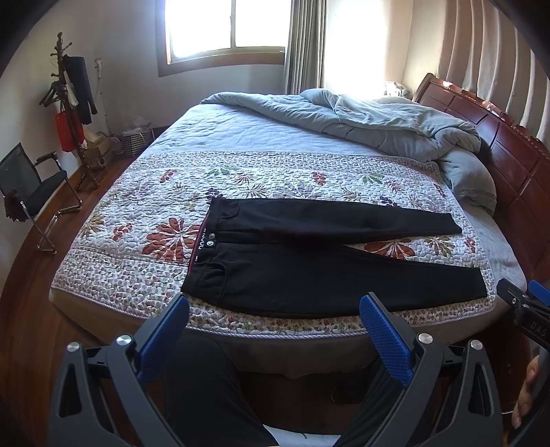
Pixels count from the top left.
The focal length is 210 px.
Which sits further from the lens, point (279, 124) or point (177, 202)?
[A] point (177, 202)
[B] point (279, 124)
B
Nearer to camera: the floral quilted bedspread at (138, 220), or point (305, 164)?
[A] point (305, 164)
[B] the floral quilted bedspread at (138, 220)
B
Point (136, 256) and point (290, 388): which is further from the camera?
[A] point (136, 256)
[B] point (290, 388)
B
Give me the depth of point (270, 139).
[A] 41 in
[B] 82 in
A
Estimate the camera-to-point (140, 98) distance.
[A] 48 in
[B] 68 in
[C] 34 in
B
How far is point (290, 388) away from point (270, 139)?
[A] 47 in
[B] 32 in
A
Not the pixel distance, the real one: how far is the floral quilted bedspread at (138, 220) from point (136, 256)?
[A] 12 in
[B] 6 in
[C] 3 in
B
